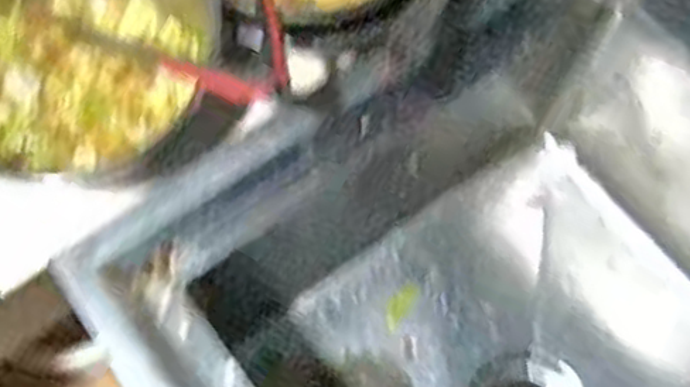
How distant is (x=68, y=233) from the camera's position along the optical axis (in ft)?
2.46

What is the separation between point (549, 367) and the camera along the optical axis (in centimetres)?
98.7

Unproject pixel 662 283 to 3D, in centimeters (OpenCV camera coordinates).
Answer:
(32.6, 9.1, 102.0)

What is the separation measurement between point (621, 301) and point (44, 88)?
2.058 feet

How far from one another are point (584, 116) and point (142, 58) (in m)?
0.47

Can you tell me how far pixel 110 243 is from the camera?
0.74m

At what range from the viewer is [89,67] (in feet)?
2.64

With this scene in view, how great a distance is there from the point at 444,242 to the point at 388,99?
0.27 metres

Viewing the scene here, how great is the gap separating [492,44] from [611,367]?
0.39 meters

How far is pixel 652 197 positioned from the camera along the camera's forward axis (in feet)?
3.24

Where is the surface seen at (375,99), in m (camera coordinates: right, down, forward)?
(0.024, -0.078, 0.784)

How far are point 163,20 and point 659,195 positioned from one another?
0.52m

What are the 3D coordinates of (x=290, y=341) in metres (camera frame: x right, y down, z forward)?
(-0.056, 0.149, 0.977)

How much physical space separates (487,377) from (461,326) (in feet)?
0.18

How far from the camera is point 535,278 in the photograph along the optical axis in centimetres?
100.6

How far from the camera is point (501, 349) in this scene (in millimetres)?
994

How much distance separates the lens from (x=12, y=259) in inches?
29.55

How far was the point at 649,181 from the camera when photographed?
3.211 ft
